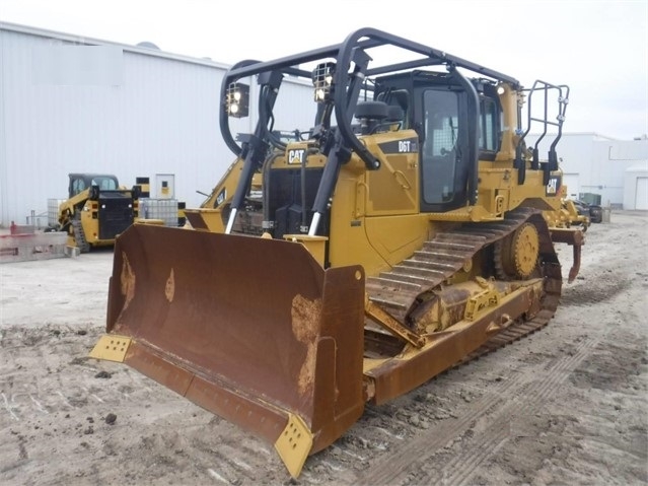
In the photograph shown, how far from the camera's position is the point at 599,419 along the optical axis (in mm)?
4090

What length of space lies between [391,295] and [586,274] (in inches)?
319

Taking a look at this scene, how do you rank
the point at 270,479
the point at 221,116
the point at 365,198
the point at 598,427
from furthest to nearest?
1. the point at 221,116
2. the point at 365,198
3. the point at 598,427
4. the point at 270,479

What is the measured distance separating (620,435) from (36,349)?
5.19 m

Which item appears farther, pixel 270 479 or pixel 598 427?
pixel 598 427

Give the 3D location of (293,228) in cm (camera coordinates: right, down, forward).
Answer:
(-27, -13, 495)

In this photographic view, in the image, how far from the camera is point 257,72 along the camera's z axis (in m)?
5.13

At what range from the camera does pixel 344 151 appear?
170 inches

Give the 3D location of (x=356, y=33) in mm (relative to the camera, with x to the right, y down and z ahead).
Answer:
(236, -1521, 4004)

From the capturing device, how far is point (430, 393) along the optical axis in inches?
177

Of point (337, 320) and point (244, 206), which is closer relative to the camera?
point (337, 320)

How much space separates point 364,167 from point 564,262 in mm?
9800

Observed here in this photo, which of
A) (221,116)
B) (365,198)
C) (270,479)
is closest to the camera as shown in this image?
(270,479)

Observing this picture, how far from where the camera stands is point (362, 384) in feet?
11.5

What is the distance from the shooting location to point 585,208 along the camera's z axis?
26.5 m

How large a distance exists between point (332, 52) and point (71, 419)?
326cm

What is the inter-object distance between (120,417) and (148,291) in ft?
4.16

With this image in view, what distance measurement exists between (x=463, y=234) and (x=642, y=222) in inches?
1082

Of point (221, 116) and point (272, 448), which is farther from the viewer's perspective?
point (221, 116)

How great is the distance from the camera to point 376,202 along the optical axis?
4.84 m

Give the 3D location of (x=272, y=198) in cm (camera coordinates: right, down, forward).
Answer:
(-49, -42, 519)

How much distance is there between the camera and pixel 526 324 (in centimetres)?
648

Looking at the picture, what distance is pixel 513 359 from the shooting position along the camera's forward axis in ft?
17.9
